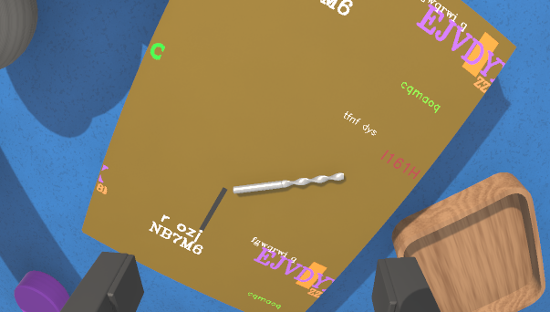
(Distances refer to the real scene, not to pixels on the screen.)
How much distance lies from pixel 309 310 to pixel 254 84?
17.1cm

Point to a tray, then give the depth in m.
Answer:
(477,252), 0.229 m

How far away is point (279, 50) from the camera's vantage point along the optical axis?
0.158 meters

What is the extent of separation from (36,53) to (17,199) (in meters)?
0.110

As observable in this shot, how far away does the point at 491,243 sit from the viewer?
0.741 feet

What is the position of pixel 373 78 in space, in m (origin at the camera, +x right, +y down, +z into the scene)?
(0.041, -0.032, 0.160)

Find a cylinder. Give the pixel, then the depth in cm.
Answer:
(40, 296), 25.1 cm

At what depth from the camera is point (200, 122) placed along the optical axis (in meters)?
0.173

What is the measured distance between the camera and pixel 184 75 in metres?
0.164

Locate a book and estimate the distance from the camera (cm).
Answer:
(286, 108), 16.8 cm

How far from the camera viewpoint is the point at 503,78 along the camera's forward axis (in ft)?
0.604

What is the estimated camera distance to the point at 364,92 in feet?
0.535

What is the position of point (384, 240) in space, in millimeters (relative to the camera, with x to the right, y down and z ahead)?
(67, 51, 232)

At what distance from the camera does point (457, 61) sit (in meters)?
0.154

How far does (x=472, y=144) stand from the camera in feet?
0.661

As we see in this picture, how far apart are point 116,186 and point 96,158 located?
0.134ft
